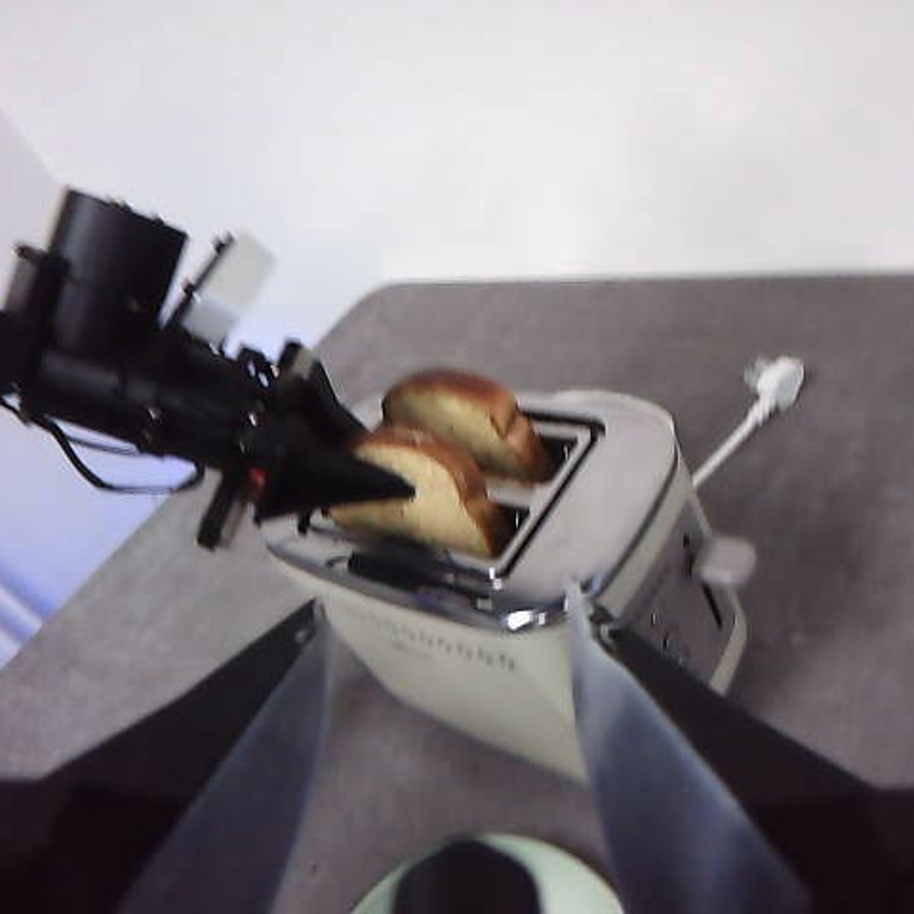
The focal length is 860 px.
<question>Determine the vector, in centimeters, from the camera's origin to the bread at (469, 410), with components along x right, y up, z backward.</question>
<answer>0.9, 2.4, -47.0</answer>
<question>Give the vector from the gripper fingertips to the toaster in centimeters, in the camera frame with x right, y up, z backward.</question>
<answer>0.4, -6.2, -28.6</answer>
